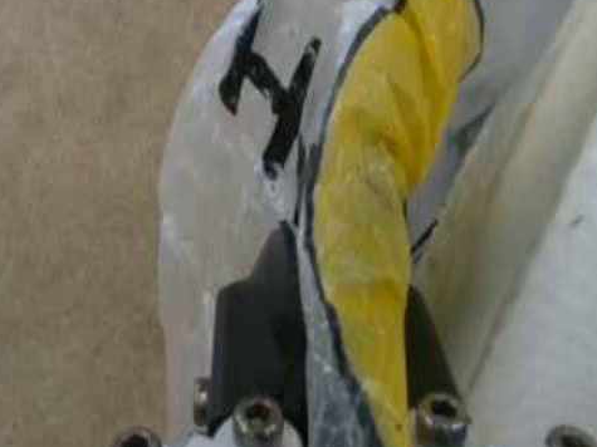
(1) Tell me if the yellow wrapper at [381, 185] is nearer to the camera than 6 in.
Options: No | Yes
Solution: Yes
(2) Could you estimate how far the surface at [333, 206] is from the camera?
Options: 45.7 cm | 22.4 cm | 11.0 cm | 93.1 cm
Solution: 11.0 cm
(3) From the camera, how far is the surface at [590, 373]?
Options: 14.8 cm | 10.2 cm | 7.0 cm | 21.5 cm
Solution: 14.8 cm
